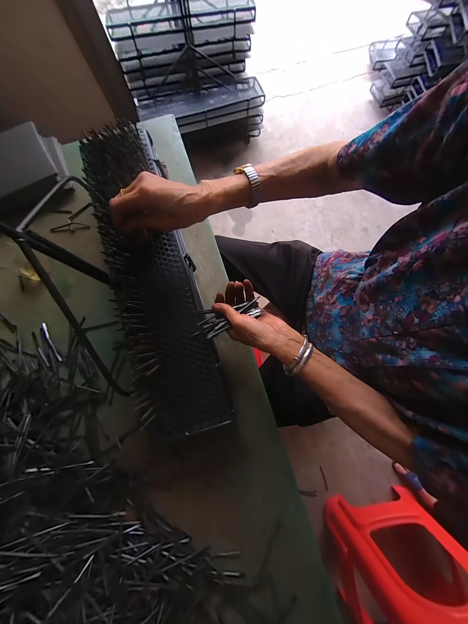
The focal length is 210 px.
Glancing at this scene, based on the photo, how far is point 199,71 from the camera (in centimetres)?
101.3

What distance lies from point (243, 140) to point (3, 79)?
3.650 feet

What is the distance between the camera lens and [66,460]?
0.376 metres

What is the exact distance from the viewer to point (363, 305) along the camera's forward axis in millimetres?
311

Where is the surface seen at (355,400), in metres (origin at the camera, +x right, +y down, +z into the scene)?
(0.167, 0.121, 0.284)

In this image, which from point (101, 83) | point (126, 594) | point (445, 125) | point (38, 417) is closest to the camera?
point (445, 125)

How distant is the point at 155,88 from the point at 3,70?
0.623 meters

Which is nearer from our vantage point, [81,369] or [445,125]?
[445,125]

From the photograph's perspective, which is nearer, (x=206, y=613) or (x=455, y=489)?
(x=455, y=489)

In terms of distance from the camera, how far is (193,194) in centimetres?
28.2

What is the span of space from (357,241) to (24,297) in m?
1.328

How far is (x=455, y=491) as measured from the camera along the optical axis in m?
0.212

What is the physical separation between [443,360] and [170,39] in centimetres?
149.7

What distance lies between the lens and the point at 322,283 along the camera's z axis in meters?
0.458

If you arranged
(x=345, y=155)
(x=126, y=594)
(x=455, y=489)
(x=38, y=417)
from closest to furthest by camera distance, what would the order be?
(x=455, y=489) → (x=345, y=155) → (x=126, y=594) → (x=38, y=417)

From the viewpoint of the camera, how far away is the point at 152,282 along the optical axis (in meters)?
0.381

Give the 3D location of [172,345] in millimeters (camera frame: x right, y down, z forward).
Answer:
(-107, 59, 362)

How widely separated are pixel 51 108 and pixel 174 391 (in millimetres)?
1584

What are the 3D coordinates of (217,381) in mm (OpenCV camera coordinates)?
(-28, 116, 349)

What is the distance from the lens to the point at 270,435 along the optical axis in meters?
0.409

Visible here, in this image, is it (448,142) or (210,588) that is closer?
(448,142)

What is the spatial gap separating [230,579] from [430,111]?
0.688 metres

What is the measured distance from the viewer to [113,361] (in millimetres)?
425
